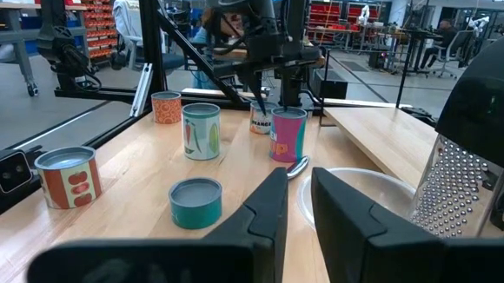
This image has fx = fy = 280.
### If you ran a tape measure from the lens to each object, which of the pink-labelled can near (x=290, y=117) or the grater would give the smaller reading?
the grater

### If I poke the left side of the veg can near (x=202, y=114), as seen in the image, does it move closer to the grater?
yes

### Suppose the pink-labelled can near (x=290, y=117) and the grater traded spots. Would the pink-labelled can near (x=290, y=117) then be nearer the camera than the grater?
yes

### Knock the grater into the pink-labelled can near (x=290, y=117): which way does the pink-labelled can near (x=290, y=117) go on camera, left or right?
left

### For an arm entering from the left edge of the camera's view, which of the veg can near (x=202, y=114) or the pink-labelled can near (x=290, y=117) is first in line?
the veg can

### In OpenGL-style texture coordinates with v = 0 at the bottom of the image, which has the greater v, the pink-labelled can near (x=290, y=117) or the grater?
the pink-labelled can

